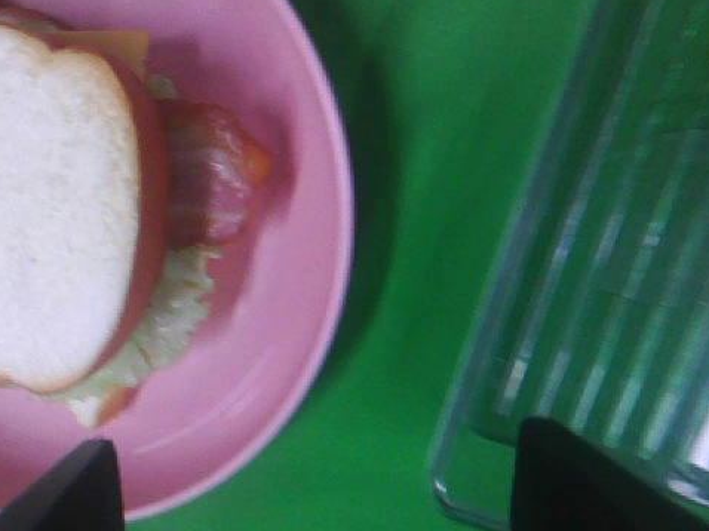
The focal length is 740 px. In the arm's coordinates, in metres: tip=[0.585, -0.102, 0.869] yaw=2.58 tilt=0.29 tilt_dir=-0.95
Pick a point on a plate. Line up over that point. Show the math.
Plate: pixel (232, 42)
Going straight down, the gripper lands at: (398, 291)
Offset right in the image ≈ -0.055 m
Offset up in the image ≈ 0.076 m
Image right, in the arm's axes = (cos(yaw), sin(yaw)) = (cos(2.58), sin(2.58)) = (-0.846, 0.533)
Image up, in the arm's axes = (-sin(yaw), cos(yaw)) = (-0.533, -0.846)
Move = offset right * image right + offset up * image up = -0.055 * (-0.846, 0.533) + 0.076 * (-0.533, -0.846) = (0.006, -0.094) m
Goal = tip + move = (0.585, -0.102) + (0.006, -0.094) = (0.591, -0.196) m
Length of the move = sqrt(0.006^2 + (-0.094)^2) = 0.094 m
Already lined up (within 0.02 m)? 0.094 >= 0.02, so no
